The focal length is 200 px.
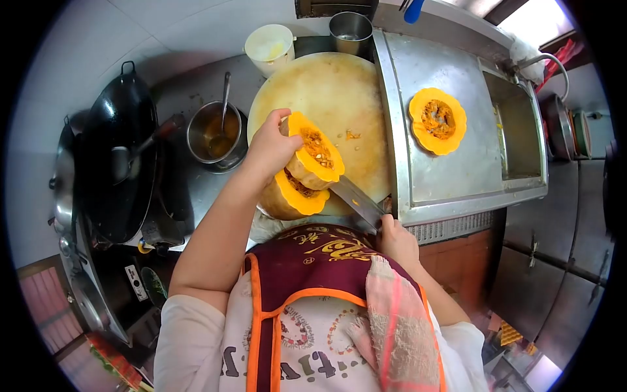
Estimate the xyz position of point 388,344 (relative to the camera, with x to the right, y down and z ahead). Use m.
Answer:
(0.068, 0.138, 0.131)

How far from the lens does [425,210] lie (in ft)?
1.304

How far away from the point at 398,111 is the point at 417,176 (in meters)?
0.150

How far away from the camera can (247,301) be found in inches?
7.53

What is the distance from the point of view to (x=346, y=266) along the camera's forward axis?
221mm

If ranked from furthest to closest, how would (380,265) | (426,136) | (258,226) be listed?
(258,226) → (426,136) → (380,265)

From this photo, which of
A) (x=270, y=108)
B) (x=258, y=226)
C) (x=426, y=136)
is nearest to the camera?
(x=426, y=136)

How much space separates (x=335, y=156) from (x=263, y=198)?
0.574ft

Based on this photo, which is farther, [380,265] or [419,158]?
[419,158]

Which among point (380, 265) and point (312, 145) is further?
point (312, 145)

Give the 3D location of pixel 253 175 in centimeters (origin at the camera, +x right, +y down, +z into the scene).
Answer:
(-7.6, -1.9, 25.0)

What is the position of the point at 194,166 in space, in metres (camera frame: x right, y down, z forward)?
(-0.350, -0.071, 0.523)

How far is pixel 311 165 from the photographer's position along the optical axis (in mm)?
316

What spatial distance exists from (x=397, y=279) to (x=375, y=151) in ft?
1.065

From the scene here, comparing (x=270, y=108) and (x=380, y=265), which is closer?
(x=380, y=265)

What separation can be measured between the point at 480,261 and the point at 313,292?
6.221 feet

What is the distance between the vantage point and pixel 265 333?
0.152m

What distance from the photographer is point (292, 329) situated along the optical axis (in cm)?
16.1

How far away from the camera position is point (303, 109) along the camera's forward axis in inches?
17.14

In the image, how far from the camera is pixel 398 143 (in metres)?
0.386

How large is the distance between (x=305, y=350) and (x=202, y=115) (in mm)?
535

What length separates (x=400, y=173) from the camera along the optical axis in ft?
1.278

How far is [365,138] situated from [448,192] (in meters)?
0.240
